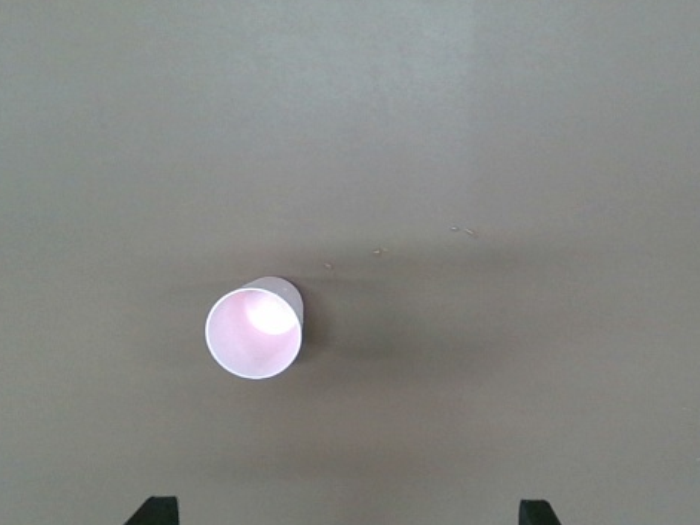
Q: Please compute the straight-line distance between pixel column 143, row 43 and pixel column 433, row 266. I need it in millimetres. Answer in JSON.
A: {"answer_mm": 310}
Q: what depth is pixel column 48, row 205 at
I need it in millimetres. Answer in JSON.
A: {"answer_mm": 533}
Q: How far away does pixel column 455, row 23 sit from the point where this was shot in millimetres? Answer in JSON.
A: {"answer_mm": 479}
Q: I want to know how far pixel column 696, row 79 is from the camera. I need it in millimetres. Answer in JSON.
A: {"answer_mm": 477}
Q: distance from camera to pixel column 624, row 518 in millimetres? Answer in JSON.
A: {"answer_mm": 570}
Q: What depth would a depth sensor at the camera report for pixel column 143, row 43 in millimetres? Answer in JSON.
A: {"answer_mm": 498}
